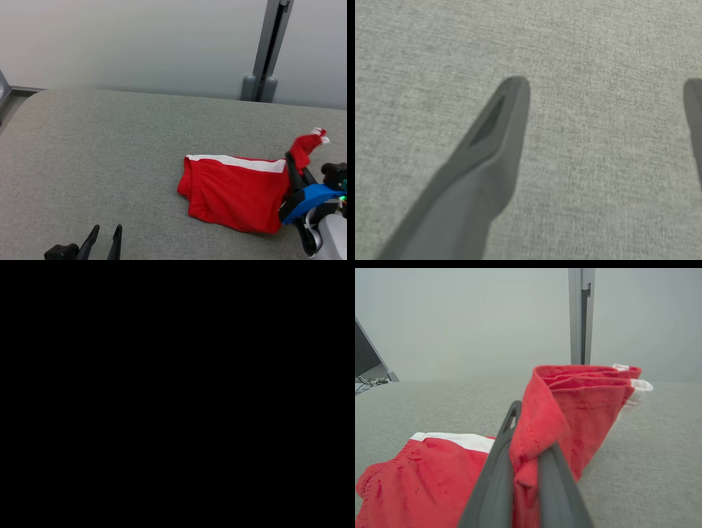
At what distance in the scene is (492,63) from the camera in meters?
0.188

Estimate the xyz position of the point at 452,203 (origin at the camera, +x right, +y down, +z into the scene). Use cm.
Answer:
(-1.2, 1.2, 7.8)

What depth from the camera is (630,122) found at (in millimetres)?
179

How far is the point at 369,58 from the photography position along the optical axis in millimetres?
183

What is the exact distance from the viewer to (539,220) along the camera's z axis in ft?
0.503

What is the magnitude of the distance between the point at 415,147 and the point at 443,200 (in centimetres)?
9.0

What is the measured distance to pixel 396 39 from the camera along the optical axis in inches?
7.49

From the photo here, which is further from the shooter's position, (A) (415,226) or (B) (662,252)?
(B) (662,252)

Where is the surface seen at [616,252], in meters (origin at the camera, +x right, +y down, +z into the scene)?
(0.031, 0.043, 0.150)

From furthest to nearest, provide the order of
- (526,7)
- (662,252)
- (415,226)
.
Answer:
(526,7) → (662,252) → (415,226)

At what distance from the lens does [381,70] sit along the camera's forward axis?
0.591ft

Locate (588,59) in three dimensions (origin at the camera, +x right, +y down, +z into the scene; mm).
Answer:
(29, -34, 197)

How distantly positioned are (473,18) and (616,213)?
113 mm

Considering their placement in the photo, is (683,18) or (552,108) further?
(683,18)

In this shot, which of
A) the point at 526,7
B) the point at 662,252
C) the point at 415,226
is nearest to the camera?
the point at 415,226

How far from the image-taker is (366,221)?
15.0 cm

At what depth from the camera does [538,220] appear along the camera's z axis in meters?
0.153

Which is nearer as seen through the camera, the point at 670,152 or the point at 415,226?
the point at 415,226

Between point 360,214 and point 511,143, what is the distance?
80 millimetres

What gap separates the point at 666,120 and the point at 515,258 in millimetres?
86

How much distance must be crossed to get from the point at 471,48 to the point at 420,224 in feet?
0.422

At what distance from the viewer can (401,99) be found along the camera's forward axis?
0.570 feet

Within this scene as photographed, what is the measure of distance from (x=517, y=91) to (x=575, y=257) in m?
0.073
